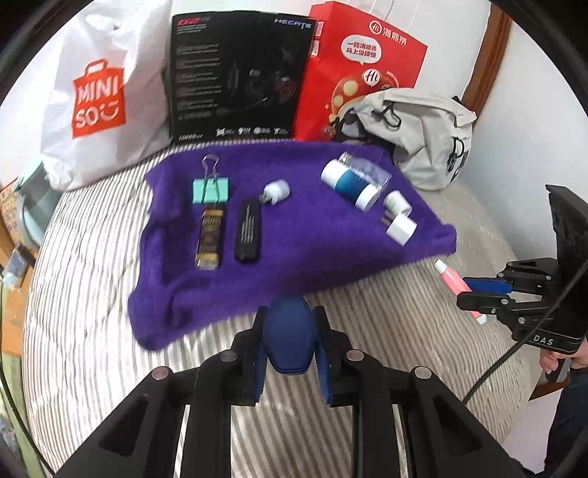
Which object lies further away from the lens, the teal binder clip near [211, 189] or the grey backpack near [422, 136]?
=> the grey backpack
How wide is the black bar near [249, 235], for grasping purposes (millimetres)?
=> ~25 mm
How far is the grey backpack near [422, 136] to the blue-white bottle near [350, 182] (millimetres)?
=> ~185 mm
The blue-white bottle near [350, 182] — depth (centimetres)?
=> ~26.7 cm
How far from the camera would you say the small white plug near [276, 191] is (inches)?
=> ~9.8 in
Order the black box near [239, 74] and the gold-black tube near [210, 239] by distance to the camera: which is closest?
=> the gold-black tube
